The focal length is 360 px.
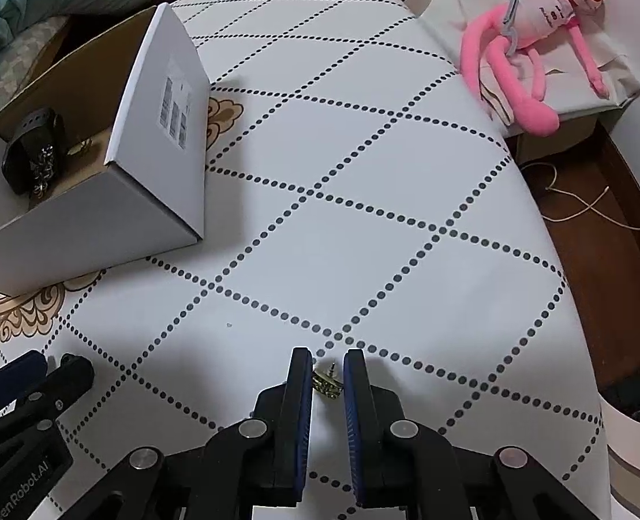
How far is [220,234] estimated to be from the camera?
16.7 cm

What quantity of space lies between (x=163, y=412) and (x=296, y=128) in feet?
0.513

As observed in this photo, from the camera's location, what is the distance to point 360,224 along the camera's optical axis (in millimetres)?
155

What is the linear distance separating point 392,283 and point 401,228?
0.082 feet

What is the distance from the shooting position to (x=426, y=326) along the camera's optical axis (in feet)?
0.444

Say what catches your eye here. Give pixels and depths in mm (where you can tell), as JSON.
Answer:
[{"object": "small gold earring", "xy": [328, 383], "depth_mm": 132}, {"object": "pink plush toy", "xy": [544, 16], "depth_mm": 412}, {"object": "teal blanket", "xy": [12, 15]}]

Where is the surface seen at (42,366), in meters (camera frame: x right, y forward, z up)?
(-0.162, 0.153, -0.060)

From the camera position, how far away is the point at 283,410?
0.086m

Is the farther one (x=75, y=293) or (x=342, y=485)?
(x=75, y=293)

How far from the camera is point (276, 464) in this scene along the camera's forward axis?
0.069 m

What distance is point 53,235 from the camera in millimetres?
131

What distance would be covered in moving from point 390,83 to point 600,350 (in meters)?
0.605

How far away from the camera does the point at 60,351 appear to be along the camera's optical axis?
0.543 feet

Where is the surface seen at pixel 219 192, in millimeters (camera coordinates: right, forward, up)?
(-52, 176, 35)

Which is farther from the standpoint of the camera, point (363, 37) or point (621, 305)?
point (621, 305)

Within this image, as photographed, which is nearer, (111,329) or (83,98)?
(111,329)

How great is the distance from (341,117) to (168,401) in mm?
165

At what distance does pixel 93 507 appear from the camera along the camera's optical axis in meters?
0.047
